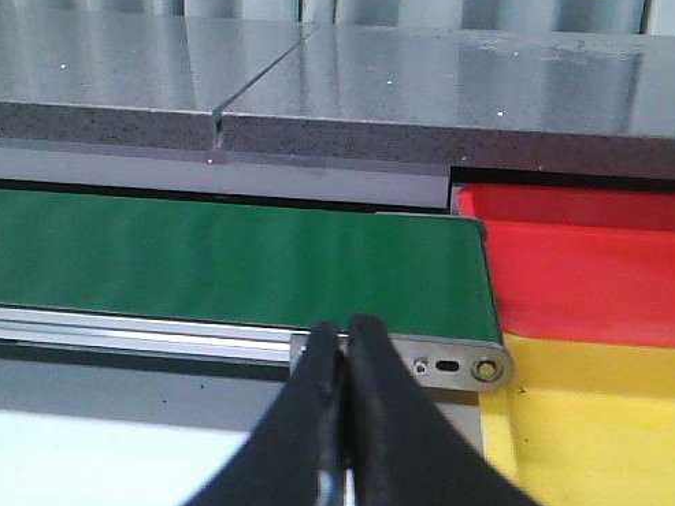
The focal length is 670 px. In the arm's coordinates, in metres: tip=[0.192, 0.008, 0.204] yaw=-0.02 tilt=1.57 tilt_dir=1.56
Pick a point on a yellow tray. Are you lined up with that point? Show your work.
Yellow tray: at (625, 436)
Going straight down, the gripper lands: below the picture
Offset right in the picture: about 0.147 m
Offset up in the picture: about 0.206 m
Picture right, in the arm's axes = (cos(yaw), sin(yaw)) = (cos(-0.02), sin(-0.02)) = (1.000, -0.020)
Picture up, in the arm's axes = (-sin(yaw), cos(yaw)) = (0.020, 1.000)
Move = offset right * picture right + offset up * picture up = 0.147 * (1.000, -0.020) + 0.206 * (0.020, 1.000) = (0.151, 0.203) m
Target = tip + move = (0.192, 0.008) + (0.151, 0.203) = (0.343, 0.211) m
Length of the move = sqrt(0.151^2 + 0.203^2) = 0.253 m
Lined up (within 0.02 m)? 0.253 >= 0.02, so no
